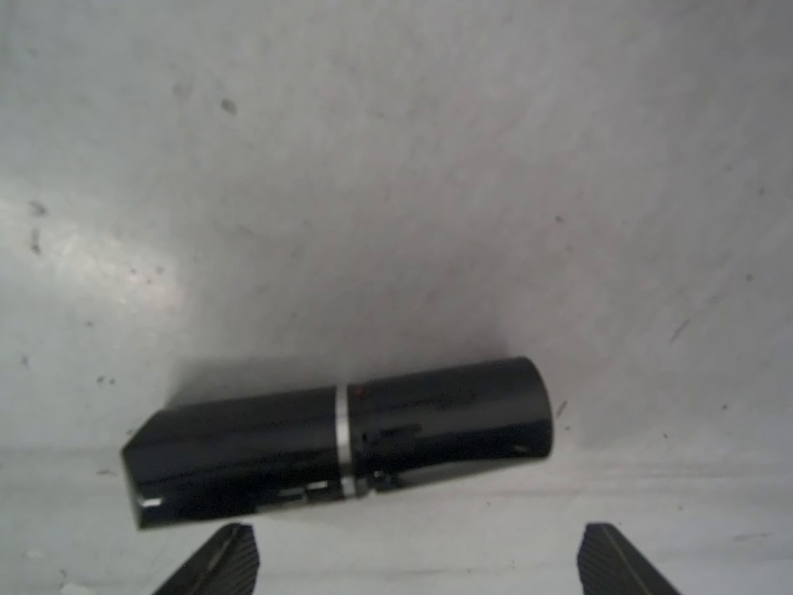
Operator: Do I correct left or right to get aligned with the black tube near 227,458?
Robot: left
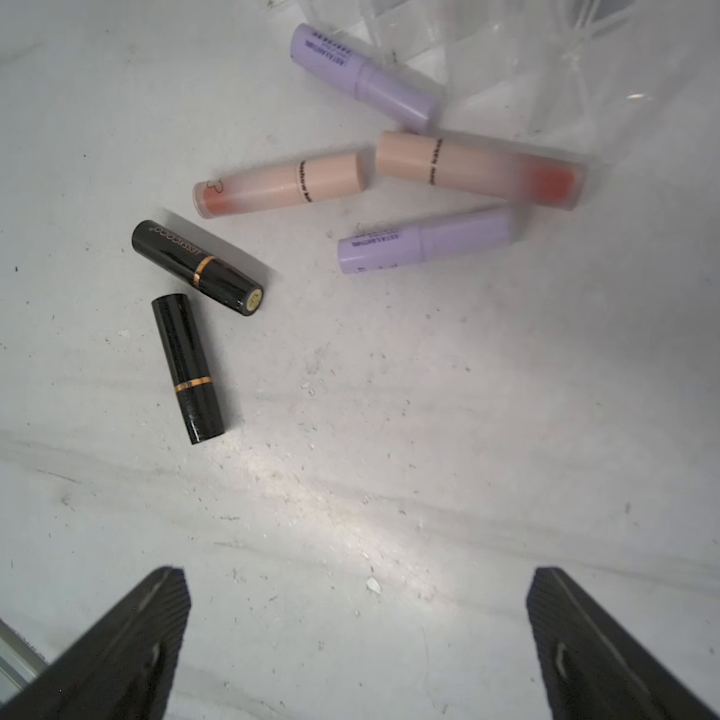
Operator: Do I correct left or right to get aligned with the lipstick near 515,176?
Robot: right
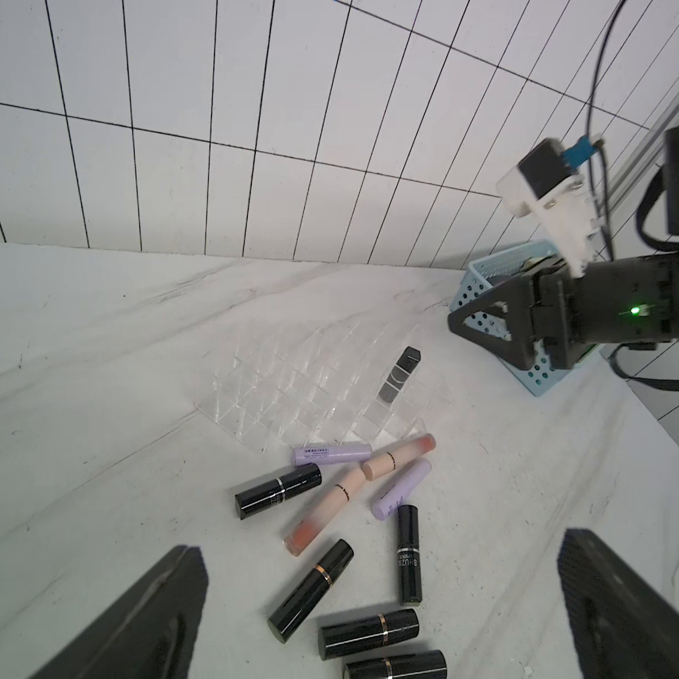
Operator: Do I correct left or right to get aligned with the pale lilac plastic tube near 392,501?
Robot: right
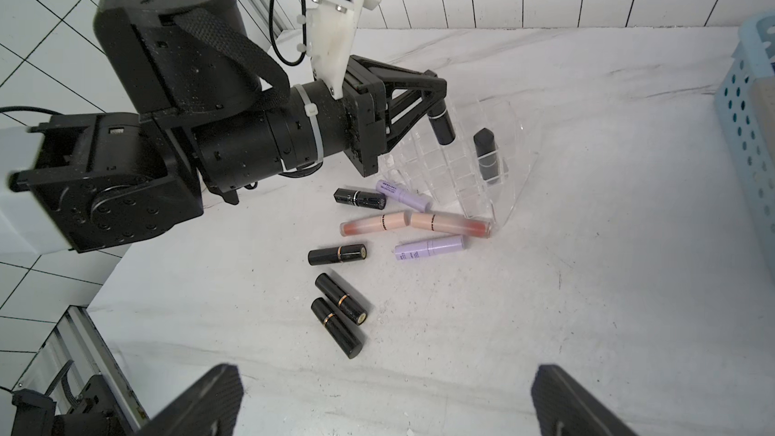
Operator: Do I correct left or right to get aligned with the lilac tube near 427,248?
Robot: right
